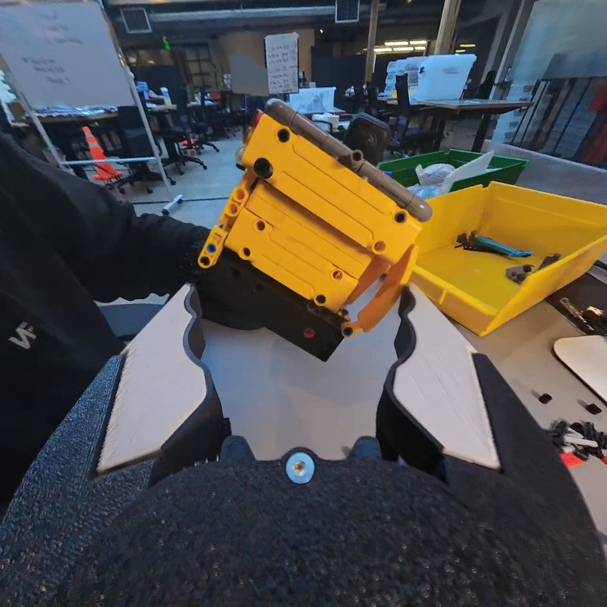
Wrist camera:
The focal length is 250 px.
**Question:** Not the pixel distance, the real one: how far is pixel (402, 312) from the tabletop seen at (295, 394)? Round it.
**Answer:** 19 cm

**Question:** What's the distance to the tabletop seen at (295, 394) from the camera position? Round it.
**Answer:** 28 cm

**Question:** how far pixel (428, 377) from pixel (517, 29)
Round it.
**Answer:** 705 cm

**Question:** Is pixel (517, 29) located more distant from the camera compared to pixel (39, 411)? (Y/N)
**Answer:** Y

**Question:** Along the viewing direction, how far away is pixel (402, 312)? Round it.
**Answer:** 12 cm

**Question:** Could you check if pixel (23, 315) is closer to the camera than 10 cm? (Y/N)
**Answer:** N

**Question:** Find the depth of pixel (266, 215). Round it.
**Answer:** 13 cm

**Question:** Where along the depth axis is pixel (440, 53), counting from the camera? Round it.
**Answer:** 422 cm

